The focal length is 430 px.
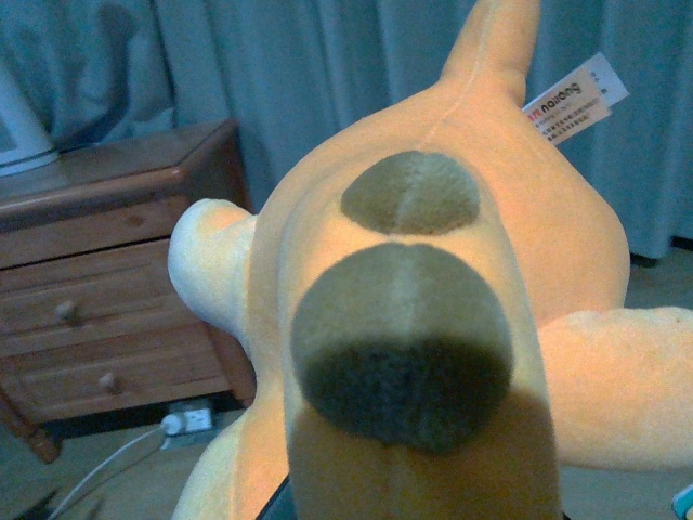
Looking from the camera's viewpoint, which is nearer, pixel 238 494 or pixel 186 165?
pixel 238 494

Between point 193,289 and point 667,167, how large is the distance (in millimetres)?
988

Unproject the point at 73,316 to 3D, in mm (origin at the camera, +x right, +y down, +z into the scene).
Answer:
(-430, 81, 672)

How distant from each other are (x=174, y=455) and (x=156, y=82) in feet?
2.320

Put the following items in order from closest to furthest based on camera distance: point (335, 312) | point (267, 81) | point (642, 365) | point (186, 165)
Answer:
point (335, 312) → point (642, 365) → point (186, 165) → point (267, 81)

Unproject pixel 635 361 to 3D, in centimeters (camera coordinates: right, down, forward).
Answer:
(6.4, 2.1, 9.4)

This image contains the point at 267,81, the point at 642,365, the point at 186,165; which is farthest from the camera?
the point at 267,81

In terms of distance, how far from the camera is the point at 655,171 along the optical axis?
0.856m

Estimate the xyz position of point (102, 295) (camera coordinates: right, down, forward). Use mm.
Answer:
(-376, 46, 659)

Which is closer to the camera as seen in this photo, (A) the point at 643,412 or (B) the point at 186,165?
(A) the point at 643,412

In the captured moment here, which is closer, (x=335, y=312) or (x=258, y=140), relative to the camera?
(x=335, y=312)

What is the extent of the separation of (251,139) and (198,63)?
0.173m

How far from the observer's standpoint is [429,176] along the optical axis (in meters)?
0.070

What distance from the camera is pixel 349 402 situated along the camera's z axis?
0.196 feet

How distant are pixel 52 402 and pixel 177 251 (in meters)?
0.794

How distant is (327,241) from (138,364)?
2.500 feet

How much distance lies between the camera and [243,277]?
0.437 ft

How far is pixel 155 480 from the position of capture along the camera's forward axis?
0.720 metres

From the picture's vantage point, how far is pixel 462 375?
0.061m

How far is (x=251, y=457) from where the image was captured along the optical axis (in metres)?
0.109

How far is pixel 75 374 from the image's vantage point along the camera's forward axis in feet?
2.392

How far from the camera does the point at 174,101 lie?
87.7 cm

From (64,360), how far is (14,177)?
323 millimetres
